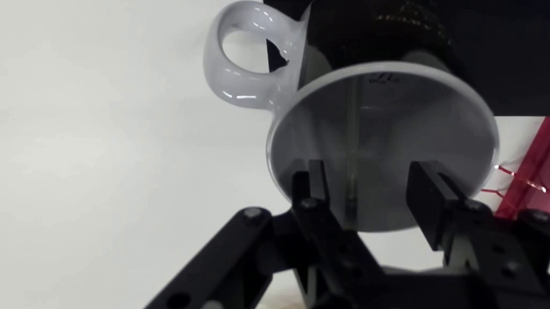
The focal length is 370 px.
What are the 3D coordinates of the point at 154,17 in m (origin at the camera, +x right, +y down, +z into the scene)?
(-0.071, -0.081, 0.219)

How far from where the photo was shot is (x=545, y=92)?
0.731 ft

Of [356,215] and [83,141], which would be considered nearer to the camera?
[356,215]

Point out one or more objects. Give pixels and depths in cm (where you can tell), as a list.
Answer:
- cup (376, 27): 14.0 cm
- thin blurred strip (352, 161)

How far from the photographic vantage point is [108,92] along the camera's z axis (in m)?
0.260

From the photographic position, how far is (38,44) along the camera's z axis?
0.789ft

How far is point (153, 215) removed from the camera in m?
0.347

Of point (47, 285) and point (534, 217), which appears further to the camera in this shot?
point (47, 285)

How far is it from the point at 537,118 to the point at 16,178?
0.410m

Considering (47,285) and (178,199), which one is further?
(47,285)

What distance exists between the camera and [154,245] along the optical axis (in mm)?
381

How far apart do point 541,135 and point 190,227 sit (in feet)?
0.975

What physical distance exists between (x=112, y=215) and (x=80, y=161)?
0.068m

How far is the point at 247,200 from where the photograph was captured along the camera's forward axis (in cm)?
32.1

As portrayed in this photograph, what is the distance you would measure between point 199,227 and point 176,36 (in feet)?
0.624

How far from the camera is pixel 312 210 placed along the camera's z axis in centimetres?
12.0

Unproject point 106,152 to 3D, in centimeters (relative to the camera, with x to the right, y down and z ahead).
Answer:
(-13.2, -0.2, 29.9)

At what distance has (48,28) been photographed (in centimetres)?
23.2
